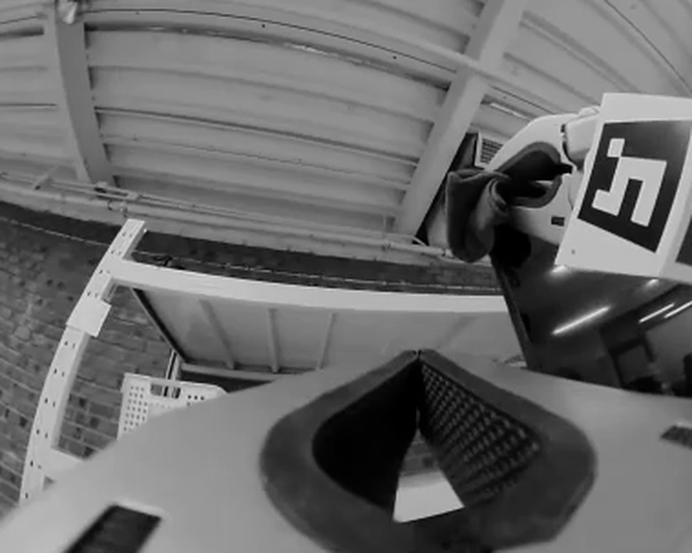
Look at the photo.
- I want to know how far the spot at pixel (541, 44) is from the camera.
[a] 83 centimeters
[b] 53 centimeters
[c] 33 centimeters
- [a] 83 centimeters
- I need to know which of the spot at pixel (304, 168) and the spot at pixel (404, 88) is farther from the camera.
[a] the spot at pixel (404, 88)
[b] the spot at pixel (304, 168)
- [b] the spot at pixel (304, 168)
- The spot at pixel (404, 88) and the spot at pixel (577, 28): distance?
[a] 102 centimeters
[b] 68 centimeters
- [a] 102 centimeters
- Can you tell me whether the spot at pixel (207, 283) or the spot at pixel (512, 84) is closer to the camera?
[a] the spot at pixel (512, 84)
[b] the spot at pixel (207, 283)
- [b] the spot at pixel (207, 283)
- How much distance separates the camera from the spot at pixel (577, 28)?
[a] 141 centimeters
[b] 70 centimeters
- [b] 70 centimeters
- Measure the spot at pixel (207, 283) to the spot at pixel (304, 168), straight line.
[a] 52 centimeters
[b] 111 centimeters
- [b] 111 centimeters
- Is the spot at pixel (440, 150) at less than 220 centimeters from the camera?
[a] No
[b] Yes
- [b] Yes
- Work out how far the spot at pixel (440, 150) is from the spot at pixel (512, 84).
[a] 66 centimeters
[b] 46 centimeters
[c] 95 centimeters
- [b] 46 centimeters
